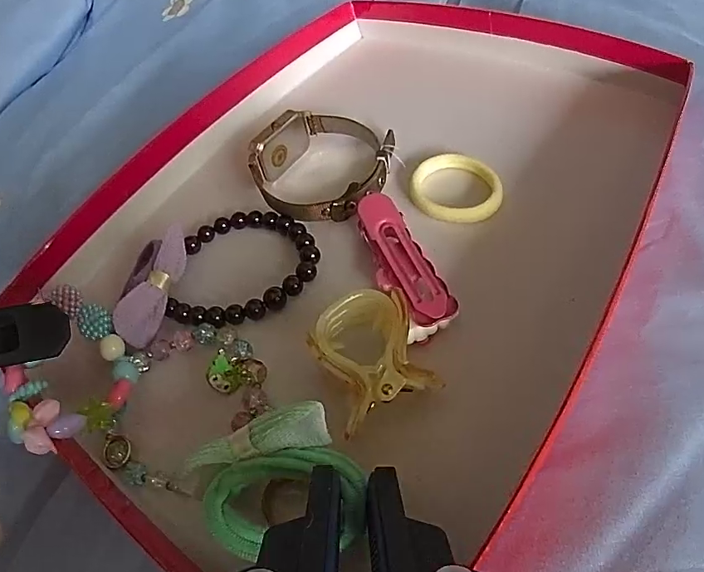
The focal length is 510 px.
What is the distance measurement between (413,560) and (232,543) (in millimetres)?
55

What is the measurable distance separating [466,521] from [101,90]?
486 millimetres

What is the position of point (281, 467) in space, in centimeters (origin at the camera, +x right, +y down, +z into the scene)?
(-1.8, 4.6, 12.4)

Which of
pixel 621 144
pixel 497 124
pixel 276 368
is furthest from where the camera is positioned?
pixel 497 124

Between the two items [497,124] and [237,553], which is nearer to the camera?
[237,553]

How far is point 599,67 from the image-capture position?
8.98 inches

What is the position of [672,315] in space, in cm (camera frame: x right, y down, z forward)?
(10.4, 0.7, 14.2)

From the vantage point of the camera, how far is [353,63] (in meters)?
0.290

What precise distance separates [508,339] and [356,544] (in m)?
0.075

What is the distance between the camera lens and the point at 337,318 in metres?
0.132

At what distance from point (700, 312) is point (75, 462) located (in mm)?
204

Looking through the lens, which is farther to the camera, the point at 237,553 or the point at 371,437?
the point at 371,437

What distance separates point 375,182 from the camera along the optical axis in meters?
0.204

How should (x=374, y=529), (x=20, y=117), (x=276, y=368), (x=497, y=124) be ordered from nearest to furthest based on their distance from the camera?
(x=374, y=529)
(x=276, y=368)
(x=497, y=124)
(x=20, y=117)

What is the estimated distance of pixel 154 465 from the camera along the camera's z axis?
149mm

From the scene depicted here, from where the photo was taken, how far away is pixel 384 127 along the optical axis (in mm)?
238

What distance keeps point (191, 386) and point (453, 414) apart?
3.48 inches

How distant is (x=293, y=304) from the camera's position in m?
0.180

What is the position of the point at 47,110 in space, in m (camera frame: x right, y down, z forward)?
(-0.327, -0.202, 0.463)

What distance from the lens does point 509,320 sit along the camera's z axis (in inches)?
6.12

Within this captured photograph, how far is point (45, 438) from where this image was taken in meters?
0.135

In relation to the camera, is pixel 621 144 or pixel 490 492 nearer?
pixel 490 492

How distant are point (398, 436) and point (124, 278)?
0.475ft
